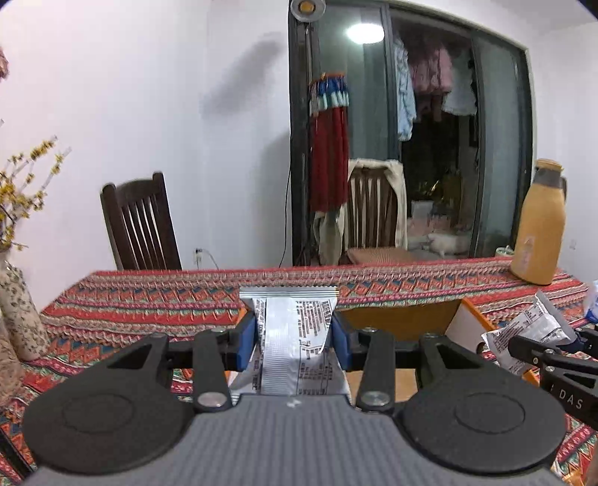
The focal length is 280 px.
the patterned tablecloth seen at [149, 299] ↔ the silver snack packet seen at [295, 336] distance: 48.7 cm
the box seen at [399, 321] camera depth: 36.7 cm
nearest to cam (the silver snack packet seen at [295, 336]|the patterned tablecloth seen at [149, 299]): The silver snack packet
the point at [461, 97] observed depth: 217.2 cm
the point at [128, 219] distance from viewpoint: 79.0 cm
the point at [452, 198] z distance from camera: 338.3 cm
